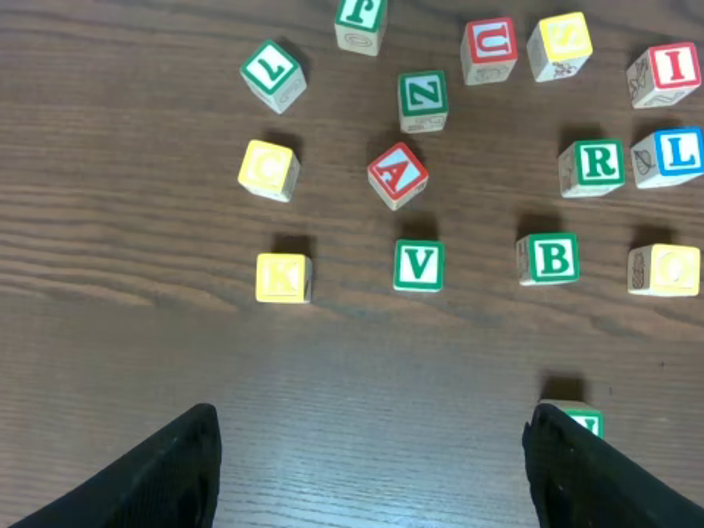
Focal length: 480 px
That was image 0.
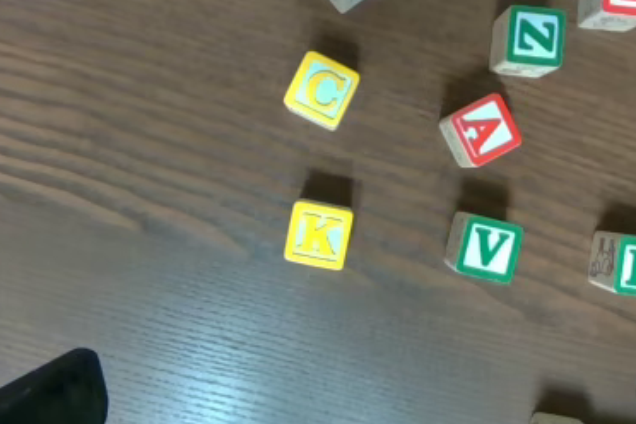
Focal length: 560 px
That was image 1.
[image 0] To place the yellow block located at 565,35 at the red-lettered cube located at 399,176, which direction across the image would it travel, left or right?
left

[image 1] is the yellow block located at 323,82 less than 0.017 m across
no

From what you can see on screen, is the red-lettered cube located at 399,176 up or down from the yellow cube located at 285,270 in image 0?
up

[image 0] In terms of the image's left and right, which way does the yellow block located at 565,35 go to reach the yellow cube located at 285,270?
left

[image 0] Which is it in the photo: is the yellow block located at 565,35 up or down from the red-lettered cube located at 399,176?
up

